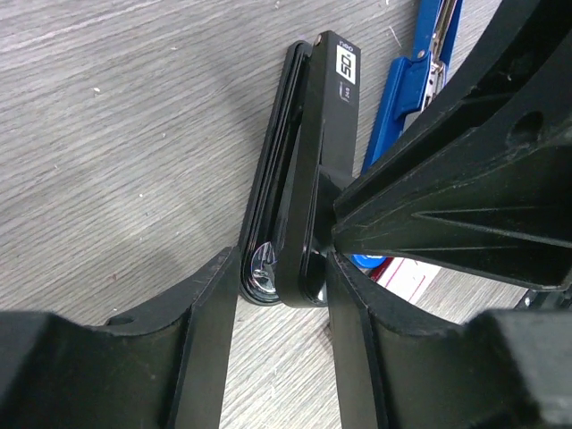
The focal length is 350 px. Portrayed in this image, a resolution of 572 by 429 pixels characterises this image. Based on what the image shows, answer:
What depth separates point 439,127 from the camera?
119mm

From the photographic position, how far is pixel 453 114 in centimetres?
11.5

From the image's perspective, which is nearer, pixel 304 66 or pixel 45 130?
pixel 45 130

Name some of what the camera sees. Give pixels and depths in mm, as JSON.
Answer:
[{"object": "black stapler", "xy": [325, 133], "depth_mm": 167}, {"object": "staples", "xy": [407, 279], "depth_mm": 241}, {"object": "blue stapler", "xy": [402, 98], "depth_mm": 241}]

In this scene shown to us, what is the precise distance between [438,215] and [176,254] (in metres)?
0.127

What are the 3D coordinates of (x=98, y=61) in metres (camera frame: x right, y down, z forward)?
(-0.089, -0.073, 0.164)

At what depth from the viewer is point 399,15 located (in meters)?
0.258

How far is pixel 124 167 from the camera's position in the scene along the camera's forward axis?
6.67 inches

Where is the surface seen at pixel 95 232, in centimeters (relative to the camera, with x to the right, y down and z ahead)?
(-8.9, 0.8, 16.3)

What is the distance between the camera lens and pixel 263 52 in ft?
0.672

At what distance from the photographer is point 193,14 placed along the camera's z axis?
0.186m

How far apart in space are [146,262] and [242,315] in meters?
0.061

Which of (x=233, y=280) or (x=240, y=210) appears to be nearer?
(x=233, y=280)

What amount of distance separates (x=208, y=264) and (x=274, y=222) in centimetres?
8.0

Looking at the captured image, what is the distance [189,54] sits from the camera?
0.184m

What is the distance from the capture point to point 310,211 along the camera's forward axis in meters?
0.157

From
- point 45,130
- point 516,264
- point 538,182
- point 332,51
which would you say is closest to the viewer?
point 538,182

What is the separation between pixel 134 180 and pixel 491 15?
1.112ft
